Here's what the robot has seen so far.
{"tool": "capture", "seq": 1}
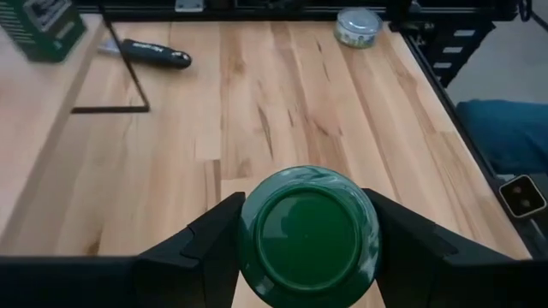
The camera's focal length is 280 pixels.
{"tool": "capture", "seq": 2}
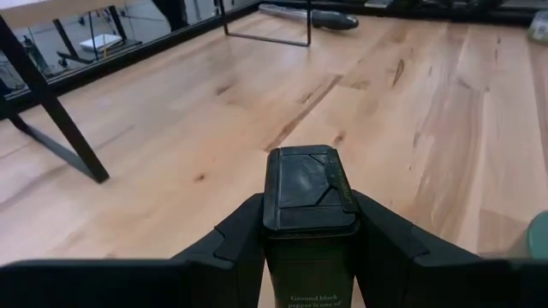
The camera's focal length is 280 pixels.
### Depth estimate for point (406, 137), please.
28.3 cm.

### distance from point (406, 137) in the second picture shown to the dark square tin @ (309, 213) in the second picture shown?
23.4 cm.

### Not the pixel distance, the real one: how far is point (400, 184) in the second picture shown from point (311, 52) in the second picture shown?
30.2 cm.

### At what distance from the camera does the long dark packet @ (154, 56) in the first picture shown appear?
44.8 cm.

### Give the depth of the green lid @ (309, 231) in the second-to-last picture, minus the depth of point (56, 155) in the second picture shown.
-19.8 cm.

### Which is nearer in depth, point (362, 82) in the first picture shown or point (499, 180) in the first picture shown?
Point (499, 180) in the first picture shown.

